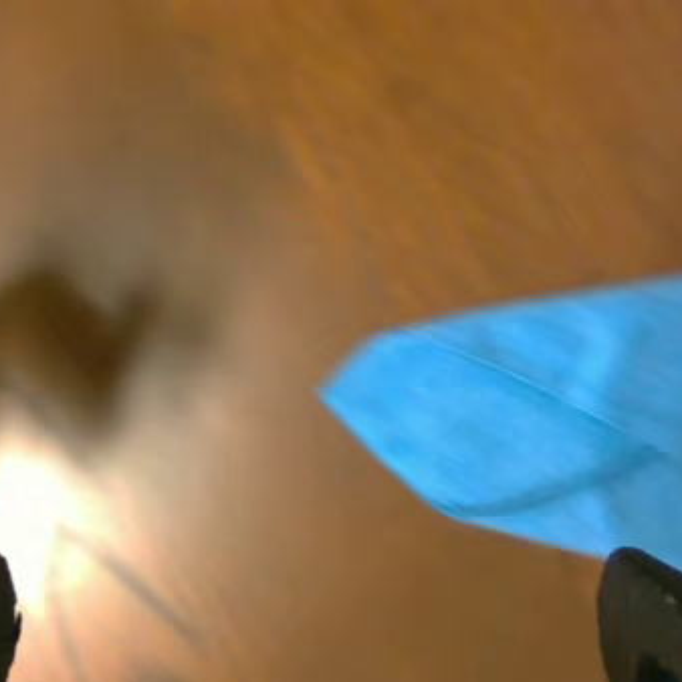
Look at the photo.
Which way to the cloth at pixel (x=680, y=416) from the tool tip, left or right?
Right
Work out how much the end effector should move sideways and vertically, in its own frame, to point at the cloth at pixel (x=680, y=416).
Right: 0.191 m, down: 0.090 m
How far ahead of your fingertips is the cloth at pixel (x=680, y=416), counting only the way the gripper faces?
0.215 m
